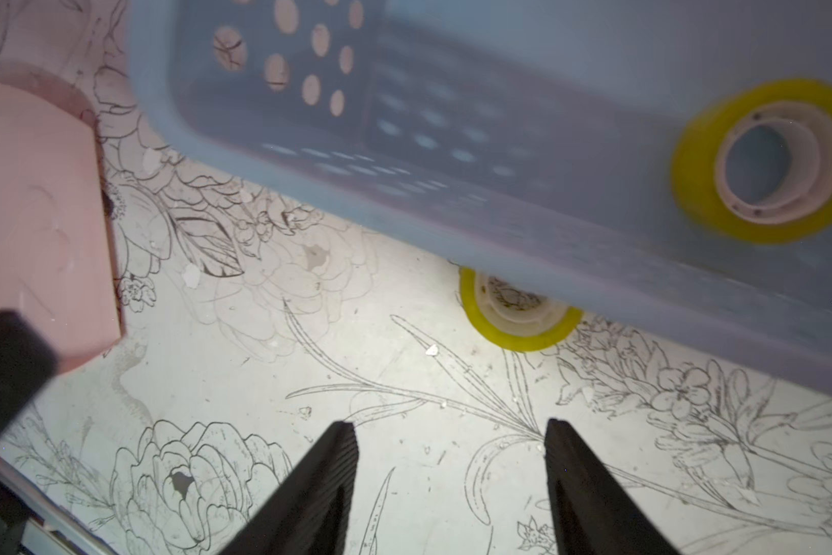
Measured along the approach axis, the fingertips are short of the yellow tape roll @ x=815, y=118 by 5.2 cm.
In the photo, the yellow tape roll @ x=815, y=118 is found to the right of the gripper.
